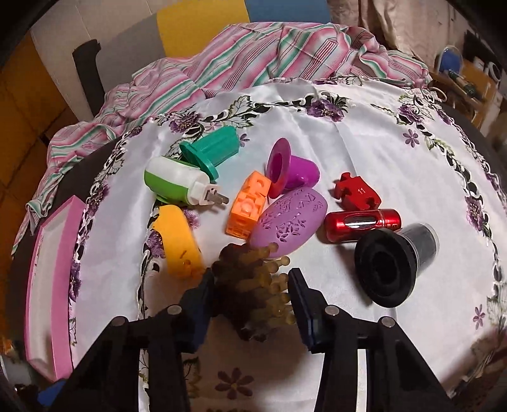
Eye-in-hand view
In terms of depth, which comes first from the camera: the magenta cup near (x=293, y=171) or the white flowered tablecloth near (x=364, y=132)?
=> The magenta cup.
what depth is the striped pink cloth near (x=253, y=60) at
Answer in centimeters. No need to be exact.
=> Around 41 centimeters.
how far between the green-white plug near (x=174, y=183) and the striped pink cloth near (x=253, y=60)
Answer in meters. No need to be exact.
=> Around 0.49 meters.
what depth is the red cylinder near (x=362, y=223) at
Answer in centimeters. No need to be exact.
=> Around 14 centimeters.
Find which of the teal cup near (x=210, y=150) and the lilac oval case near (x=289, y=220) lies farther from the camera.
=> The teal cup.
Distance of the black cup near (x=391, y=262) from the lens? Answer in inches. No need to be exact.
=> Around 4 inches.
